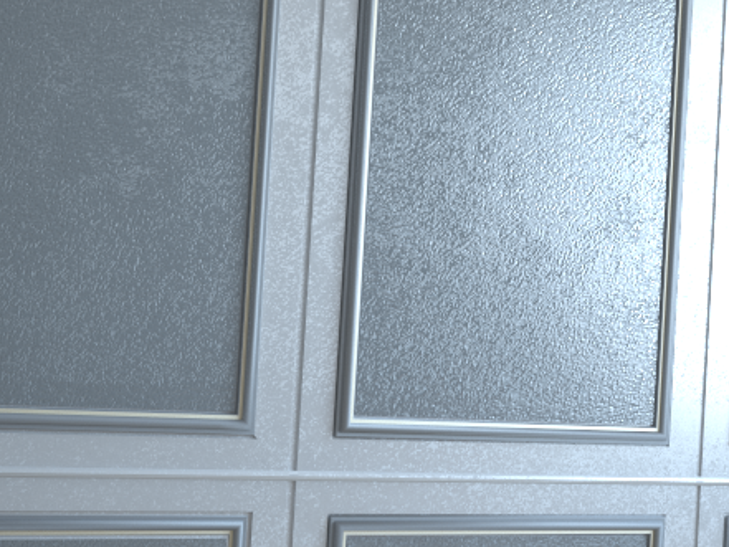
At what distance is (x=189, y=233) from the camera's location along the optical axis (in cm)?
283

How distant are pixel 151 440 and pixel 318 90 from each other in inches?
30.8

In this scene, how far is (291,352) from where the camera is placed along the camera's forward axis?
2.94 metres

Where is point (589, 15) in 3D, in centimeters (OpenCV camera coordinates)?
(49, -57, 329)

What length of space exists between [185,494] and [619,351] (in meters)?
1.07

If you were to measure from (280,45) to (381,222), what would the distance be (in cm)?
42

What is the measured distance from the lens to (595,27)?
3299 mm

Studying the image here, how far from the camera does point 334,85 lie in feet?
9.80

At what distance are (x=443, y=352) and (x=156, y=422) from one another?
0.66 meters

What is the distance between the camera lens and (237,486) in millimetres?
2885

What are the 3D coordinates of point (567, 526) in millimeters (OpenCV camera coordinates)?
(436, 548, 3249)

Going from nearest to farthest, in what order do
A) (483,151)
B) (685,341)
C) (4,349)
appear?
(4,349)
(483,151)
(685,341)

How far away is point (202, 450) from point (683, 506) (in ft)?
3.92

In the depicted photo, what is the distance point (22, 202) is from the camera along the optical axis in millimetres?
2671

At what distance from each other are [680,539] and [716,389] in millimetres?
352

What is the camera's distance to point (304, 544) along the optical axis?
2.96m

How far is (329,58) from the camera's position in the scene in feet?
9.78

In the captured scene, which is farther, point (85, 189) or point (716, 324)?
point (716, 324)

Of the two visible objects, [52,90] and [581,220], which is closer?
[52,90]

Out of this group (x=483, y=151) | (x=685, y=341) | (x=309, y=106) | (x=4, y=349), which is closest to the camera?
(x=4, y=349)

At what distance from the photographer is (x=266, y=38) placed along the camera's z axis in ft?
9.51

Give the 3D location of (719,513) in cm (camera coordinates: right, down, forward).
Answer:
(81, 55, 347)

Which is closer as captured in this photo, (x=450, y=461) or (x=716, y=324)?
(x=450, y=461)
